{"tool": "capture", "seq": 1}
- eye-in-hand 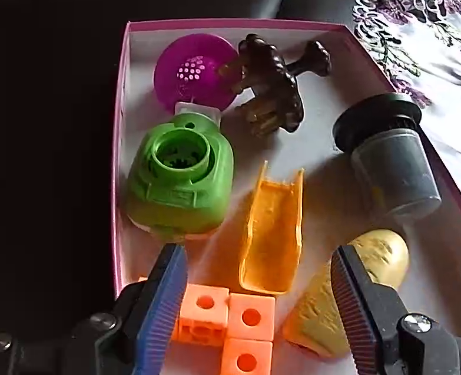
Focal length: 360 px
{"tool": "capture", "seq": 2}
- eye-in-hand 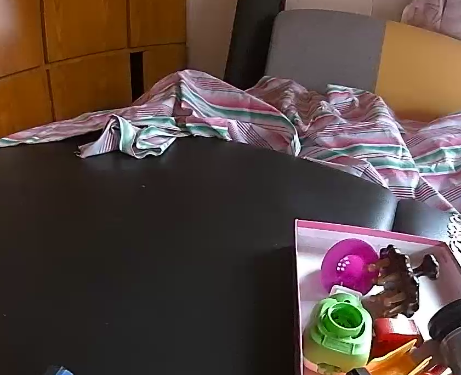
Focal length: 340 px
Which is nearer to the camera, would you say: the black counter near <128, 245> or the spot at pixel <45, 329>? spot at pixel <45, 329>
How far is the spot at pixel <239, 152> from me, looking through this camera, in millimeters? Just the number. 609
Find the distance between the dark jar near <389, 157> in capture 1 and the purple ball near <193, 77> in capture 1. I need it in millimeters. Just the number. 125
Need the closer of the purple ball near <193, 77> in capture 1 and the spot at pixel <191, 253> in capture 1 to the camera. spot at pixel <191, 253> in capture 1
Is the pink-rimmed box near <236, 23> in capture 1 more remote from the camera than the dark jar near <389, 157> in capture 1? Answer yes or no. Yes.
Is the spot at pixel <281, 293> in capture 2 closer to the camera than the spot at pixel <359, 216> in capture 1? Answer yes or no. No.
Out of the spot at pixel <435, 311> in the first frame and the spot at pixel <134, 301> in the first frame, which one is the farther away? spot at pixel <435, 311> in the first frame
